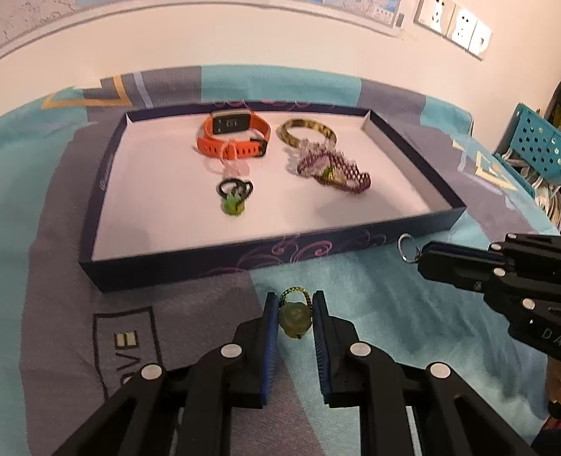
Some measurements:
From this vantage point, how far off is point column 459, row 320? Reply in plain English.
It's 156 mm away.
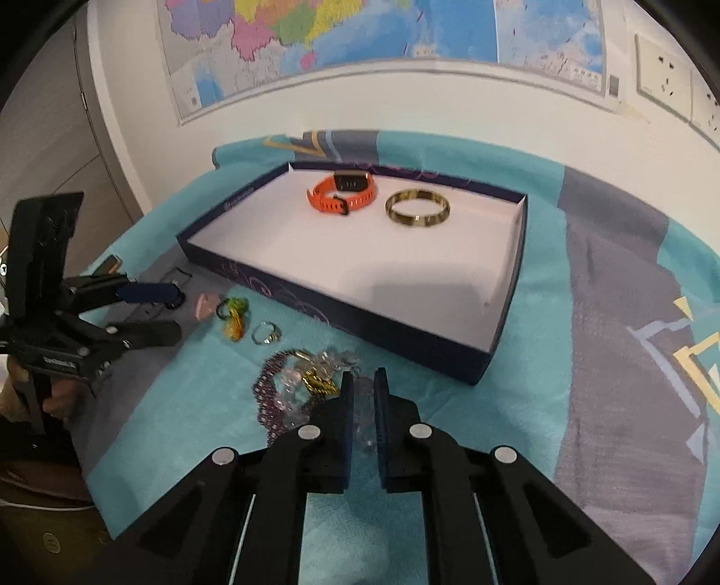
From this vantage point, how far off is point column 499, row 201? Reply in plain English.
It's 226 mm away.
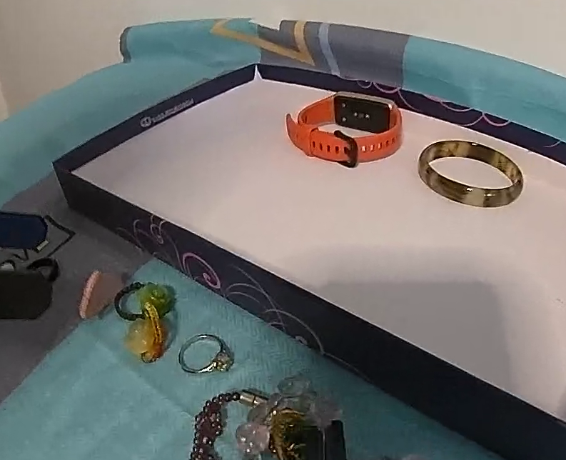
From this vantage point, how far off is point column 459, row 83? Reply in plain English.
It's 335 mm away.
